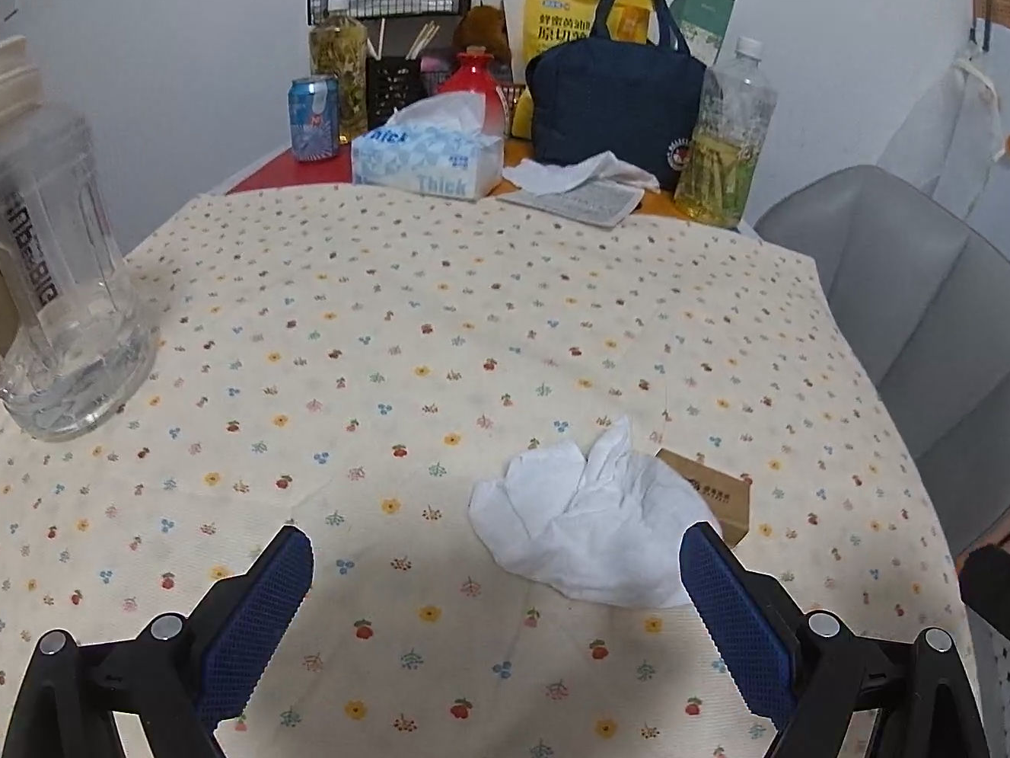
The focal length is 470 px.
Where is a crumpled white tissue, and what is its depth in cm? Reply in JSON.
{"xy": [588, 520], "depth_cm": 16.5}
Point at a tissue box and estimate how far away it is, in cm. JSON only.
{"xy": [428, 158], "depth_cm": 39.6}
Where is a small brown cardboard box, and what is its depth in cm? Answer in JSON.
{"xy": [710, 494], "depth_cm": 17.2}
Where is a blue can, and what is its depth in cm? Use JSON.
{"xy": [313, 119], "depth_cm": 47.3}
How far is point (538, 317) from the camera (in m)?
0.300
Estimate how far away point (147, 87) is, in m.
0.642
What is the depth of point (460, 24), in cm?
59.6
